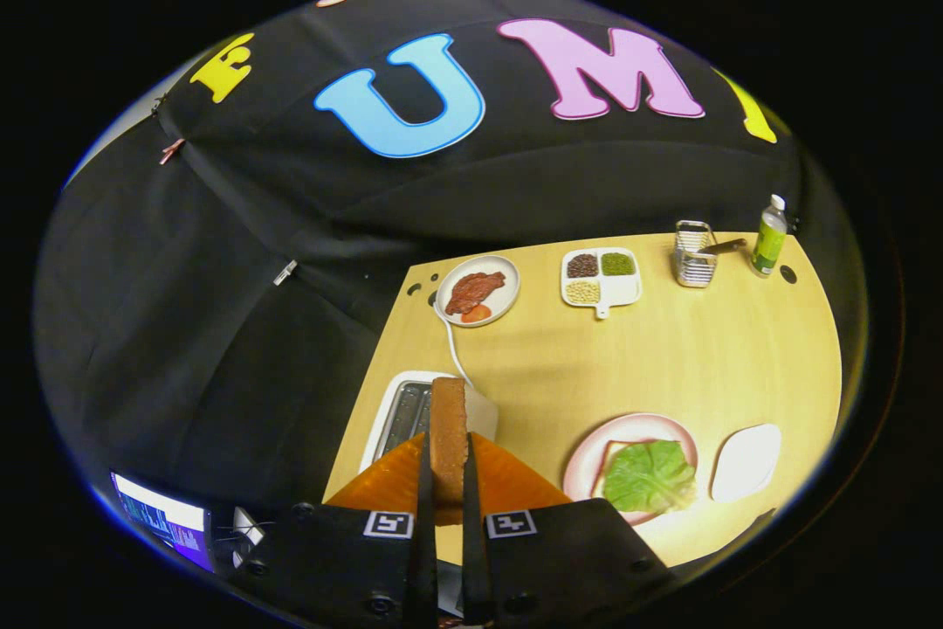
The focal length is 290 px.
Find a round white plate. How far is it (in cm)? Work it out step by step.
Location: (489, 263)
Endpoints: (437, 312), (518, 271)
Size in pixels = √((518 − 437)² + (312 − 271)²) = 91 px
Real size ≈ 21.4 cm
Distance from the camera = focal length × real size ÷ size in pixels = 290 × 21.4 ÷ 91 = 68.2 cm
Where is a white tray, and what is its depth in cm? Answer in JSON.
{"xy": [621, 286], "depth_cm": 47.8}
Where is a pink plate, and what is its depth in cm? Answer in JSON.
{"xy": [640, 426], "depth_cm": 32.9}
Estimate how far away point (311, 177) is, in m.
0.602
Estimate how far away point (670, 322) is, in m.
0.400
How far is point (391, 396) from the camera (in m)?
0.368
